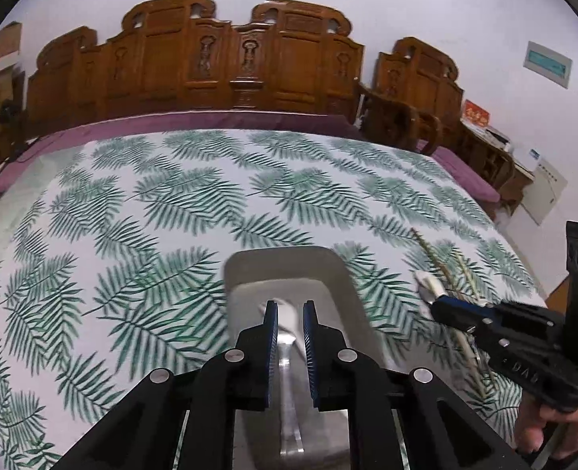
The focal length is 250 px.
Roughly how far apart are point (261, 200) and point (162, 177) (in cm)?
19.7

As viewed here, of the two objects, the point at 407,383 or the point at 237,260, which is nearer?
the point at 407,383

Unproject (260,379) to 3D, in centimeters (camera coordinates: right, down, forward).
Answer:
(-1.0, 4.8, 7.1)

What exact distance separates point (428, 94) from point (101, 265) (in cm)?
172.8

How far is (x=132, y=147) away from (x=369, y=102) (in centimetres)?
103.1

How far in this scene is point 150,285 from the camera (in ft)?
0.81

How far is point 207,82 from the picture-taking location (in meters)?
1.01

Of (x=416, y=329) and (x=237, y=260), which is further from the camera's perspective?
(x=416, y=329)

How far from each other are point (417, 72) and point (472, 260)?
134.5cm

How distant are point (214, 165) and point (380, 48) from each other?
1.31m

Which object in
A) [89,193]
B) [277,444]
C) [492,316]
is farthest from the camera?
[89,193]

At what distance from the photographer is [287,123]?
3.342ft

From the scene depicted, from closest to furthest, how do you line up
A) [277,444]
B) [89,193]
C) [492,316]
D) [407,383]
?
[407,383] → [492,316] → [277,444] → [89,193]

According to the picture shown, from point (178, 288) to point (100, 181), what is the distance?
1.065ft

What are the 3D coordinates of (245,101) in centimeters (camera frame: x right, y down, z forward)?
(-21.6, -67.3, 109.4)

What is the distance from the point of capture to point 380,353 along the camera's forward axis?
18.2 centimetres

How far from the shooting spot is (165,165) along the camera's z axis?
43.2 centimetres

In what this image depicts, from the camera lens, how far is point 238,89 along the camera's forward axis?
3.463 ft

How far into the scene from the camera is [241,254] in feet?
0.77

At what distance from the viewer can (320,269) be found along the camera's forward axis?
0.27m

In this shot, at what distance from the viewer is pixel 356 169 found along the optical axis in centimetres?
53.0

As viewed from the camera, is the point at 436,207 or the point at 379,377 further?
the point at 436,207

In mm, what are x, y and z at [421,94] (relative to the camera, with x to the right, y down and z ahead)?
(810, -886, 1178)
